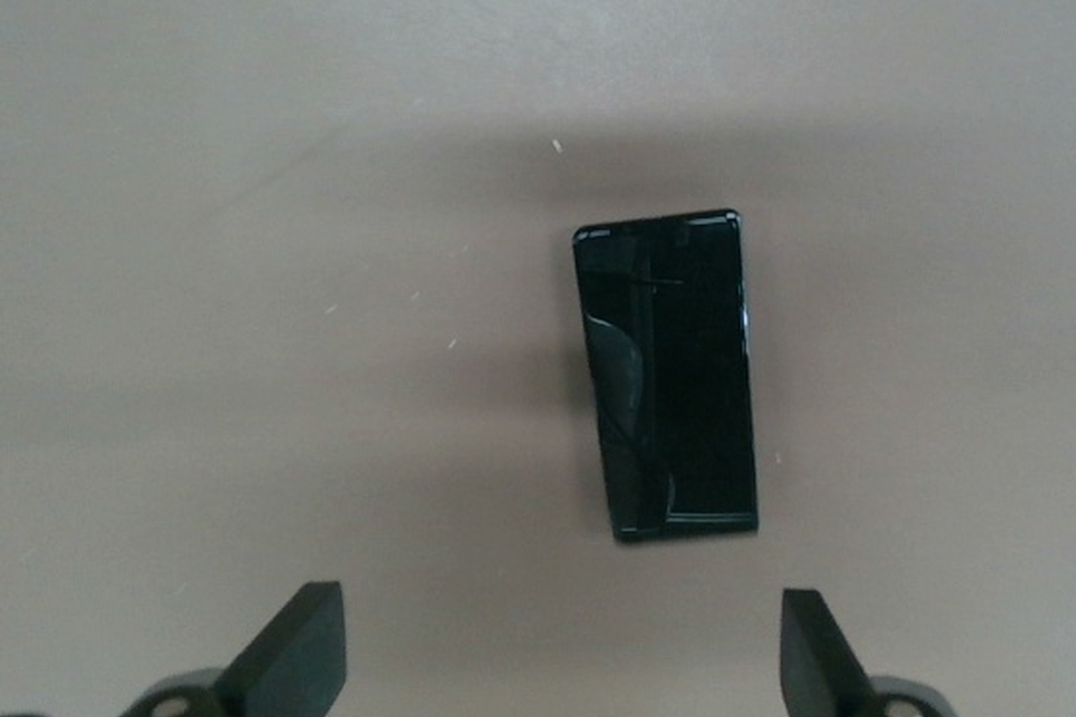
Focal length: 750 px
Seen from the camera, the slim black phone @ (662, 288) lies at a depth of 321 mm.
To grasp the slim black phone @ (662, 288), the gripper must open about 70 mm.
